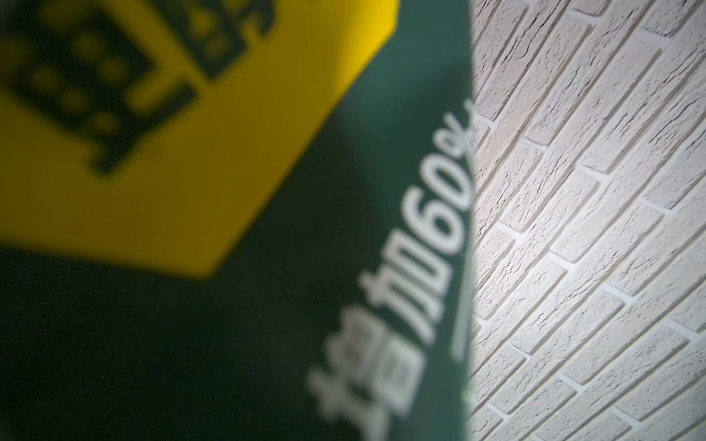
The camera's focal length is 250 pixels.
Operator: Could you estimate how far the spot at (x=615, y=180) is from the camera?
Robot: 36.9 cm
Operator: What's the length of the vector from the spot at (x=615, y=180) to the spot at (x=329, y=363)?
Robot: 52.9 cm
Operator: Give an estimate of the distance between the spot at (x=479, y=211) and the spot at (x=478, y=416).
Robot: 40.1 cm
